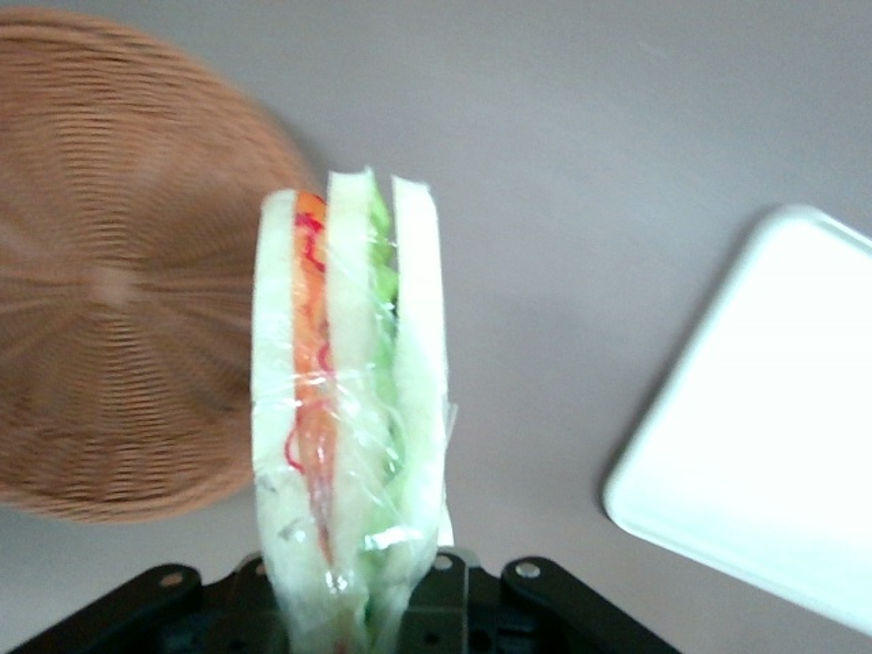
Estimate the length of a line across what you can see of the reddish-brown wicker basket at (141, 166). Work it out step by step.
Physical span ≈ 27.7 cm
Edge pixels: (156, 42), (156, 517)
Span in the image = 517 - 42 = 475 px
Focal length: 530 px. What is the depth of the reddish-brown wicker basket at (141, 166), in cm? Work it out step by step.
Distance from the camera = focal length * physical span / span in the image = 530 * 27.7 / 475 = 30.9 cm
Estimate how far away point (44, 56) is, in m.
0.291
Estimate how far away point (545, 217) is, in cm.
35.7
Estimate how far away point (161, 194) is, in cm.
32.9
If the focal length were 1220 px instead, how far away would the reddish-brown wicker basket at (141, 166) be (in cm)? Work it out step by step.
Distance from the camera = focal length * physical span / span in the image = 1220 * 27.7 / 475 = 71.1 cm
